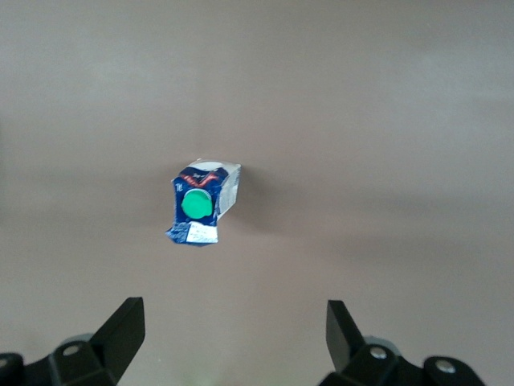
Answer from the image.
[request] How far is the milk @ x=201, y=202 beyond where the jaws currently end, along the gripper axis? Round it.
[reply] 20 cm
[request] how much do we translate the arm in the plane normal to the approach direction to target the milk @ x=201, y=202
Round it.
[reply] left: 5 cm, then up: 3 cm
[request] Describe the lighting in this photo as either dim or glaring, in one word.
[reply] Dim
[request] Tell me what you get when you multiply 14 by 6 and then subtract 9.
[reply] You get 75
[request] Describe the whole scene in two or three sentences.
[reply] A small blue and white carton with a green circle on it sits on a plain greyish-beige surface. Two black gripper fingers reach in from the bottom corners of the view. Nothing else is on the surface, and soft shadows fall to either side of the carton.
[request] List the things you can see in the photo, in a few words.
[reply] Small blue and white carton, black gripper fingers
